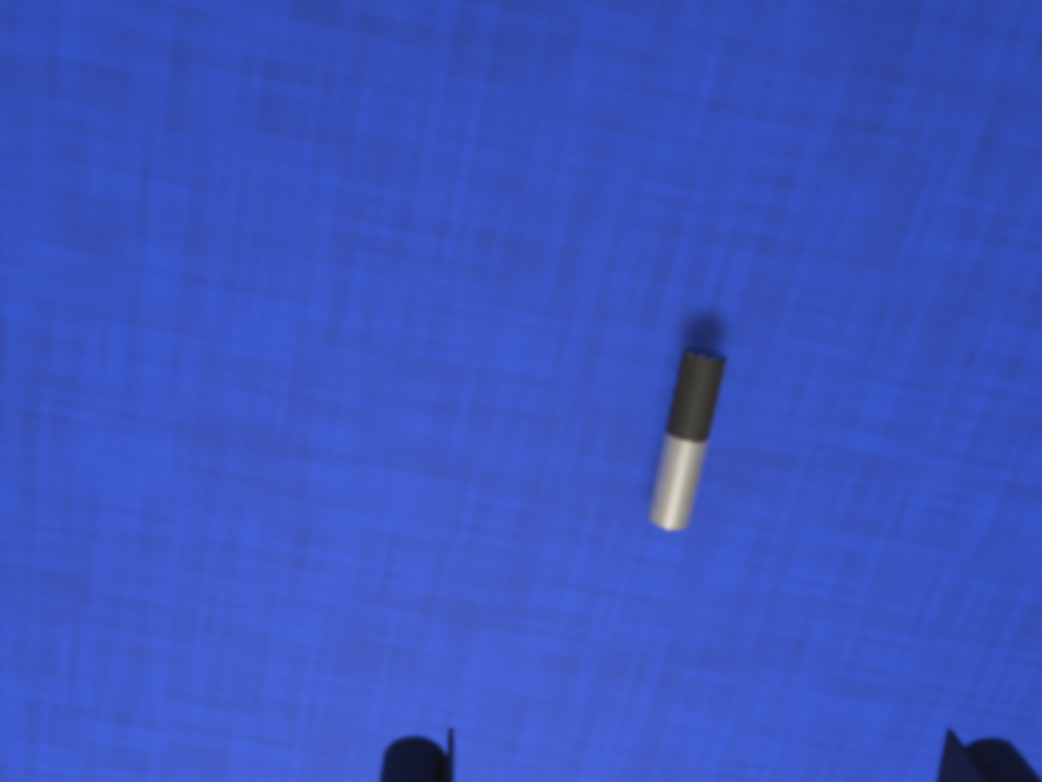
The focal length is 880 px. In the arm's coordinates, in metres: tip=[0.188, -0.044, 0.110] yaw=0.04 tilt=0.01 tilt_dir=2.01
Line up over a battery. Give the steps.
Battery: pixel (687, 437)
Spot straight below the gripper: (596, 452)
Error right in the picture ~ 0.020 m
Error up in the picture ~ 0.008 m
Picture right, in the arm's axes = (cos(yaw), sin(yaw)) = (cos(0.04), sin(0.04)) = (0.999, 0.040)
Picture up, in the arm's axes = (-sin(yaw), cos(yaw)) = (-0.040, 0.999)
Move = error right * picture right + error up * picture up = 0.020 * (0.999, 0.040) + 0.008 * (-0.040, 0.999) = (0.020, 0.009) m
Goal = tip + move = (0.188, -0.044) + (0.020, 0.009) = (0.208, -0.035) m
Length of the move = sqrt(0.020**2 + 0.009**2) = 0.022 m
Lined up already (within 0.02 m)? 0.022 >= 0.02, so no
